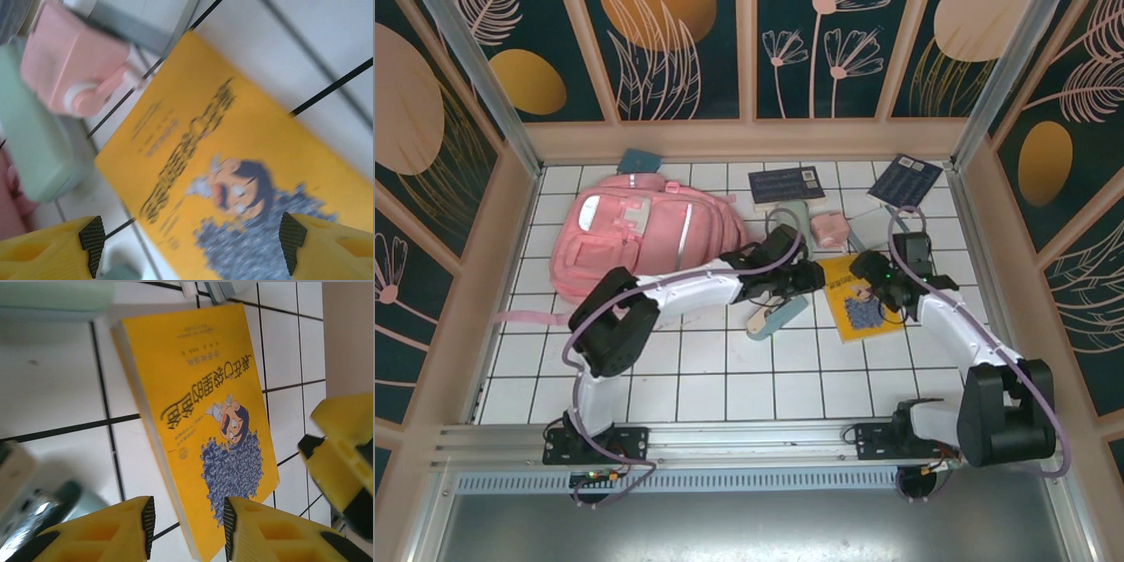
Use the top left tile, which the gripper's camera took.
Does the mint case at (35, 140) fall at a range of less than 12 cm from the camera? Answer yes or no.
no
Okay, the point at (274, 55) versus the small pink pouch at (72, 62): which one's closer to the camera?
the point at (274, 55)
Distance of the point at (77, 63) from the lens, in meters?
0.180 m
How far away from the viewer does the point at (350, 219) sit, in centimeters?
12.5 cm
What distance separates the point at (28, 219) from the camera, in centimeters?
31.3 cm
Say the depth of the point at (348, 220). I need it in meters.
0.125 m
